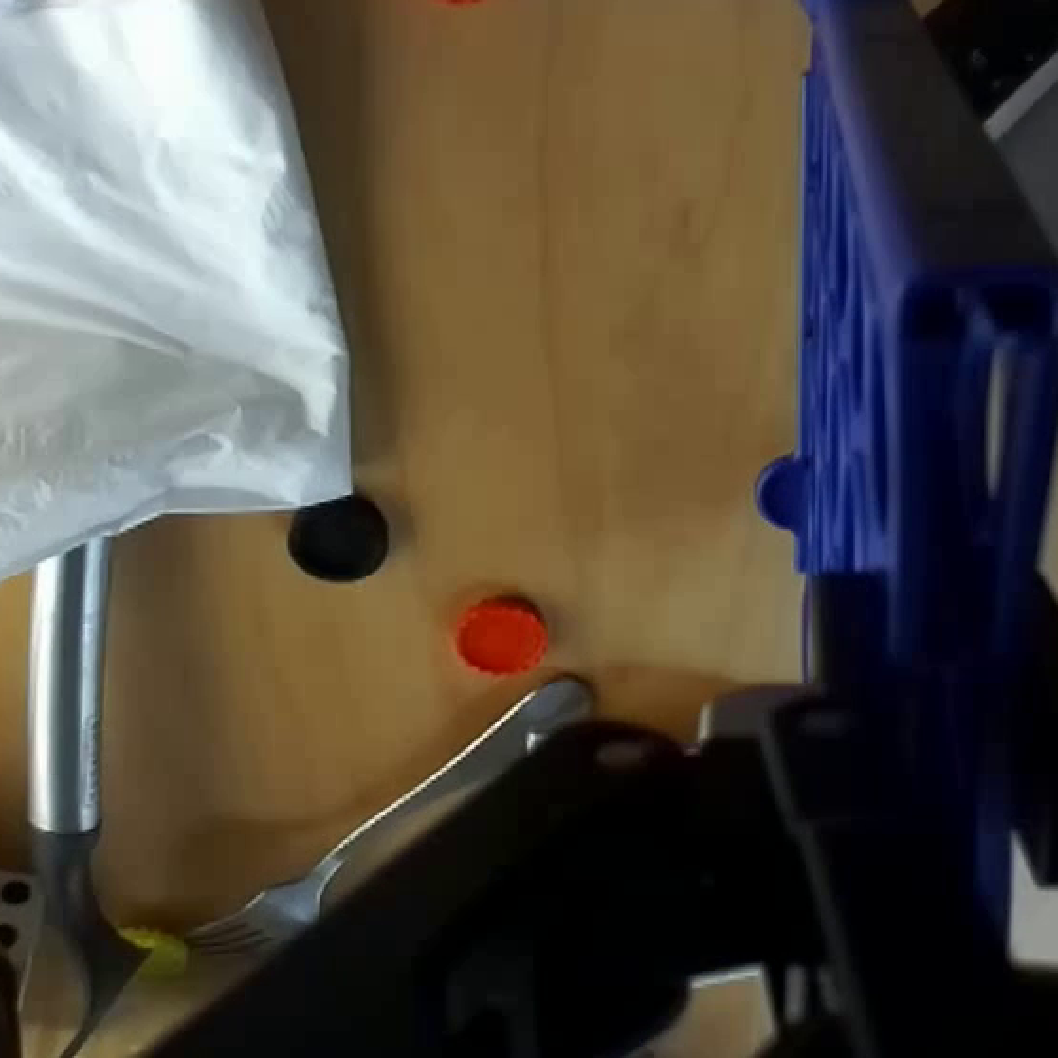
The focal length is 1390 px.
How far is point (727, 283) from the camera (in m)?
0.404
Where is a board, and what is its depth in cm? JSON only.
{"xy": [926, 182], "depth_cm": 14.5}
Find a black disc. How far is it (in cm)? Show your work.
Pixel: (340, 539)
Edges: (291, 556), (389, 527)
Apparent size = √((389 - 291)² + (556 - 527)²) = 102 px
True size ≈ 3.2 cm
Depth = focal length × true size / apparent size = 1390 × 3.2 / 102 = 43.6 cm
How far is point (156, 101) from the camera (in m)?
0.344
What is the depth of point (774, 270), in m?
0.403
